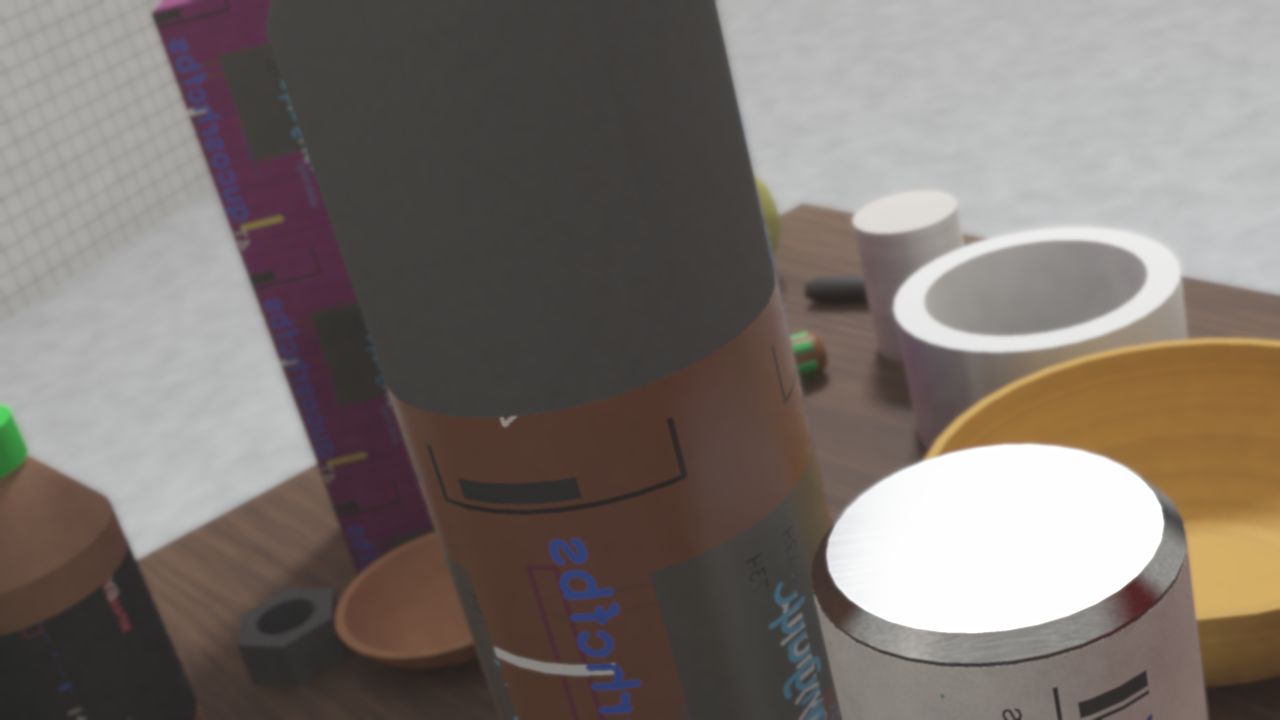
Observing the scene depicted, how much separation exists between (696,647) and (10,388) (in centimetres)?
333.0

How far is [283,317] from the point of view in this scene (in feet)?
1.797

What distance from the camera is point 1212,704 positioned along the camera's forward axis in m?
0.430

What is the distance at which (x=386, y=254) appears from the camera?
31.6 cm

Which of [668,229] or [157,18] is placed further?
[157,18]

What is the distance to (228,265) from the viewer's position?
12.441 ft

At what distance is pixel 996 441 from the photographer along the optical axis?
50.5cm

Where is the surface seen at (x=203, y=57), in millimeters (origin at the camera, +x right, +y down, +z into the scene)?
(-136, -94, 510)

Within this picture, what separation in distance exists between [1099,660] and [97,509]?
0.995 feet

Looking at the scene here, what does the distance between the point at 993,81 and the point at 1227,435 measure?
3291 millimetres

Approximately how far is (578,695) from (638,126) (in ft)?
0.411

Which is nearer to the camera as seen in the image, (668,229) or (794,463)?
(668,229)

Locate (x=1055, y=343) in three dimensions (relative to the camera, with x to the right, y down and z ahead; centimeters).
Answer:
(13.3, -0.5, 52.5)

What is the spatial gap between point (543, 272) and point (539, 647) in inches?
3.48

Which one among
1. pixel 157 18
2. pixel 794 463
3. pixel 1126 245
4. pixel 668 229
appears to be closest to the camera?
pixel 668 229

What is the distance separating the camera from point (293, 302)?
54.6cm

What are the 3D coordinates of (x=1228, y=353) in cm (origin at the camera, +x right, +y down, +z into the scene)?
(18.0, -0.2, 50.2)

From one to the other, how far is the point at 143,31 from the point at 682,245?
4.183m

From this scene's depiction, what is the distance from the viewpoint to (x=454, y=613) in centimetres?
55.0

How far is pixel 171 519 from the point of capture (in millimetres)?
2675

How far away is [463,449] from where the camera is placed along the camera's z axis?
331 mm

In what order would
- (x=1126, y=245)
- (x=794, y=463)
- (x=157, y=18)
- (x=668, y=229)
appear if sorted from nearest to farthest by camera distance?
(x=668, y=229), (x=794, y=463), (x=157, y=18), (x=1126, y=245)
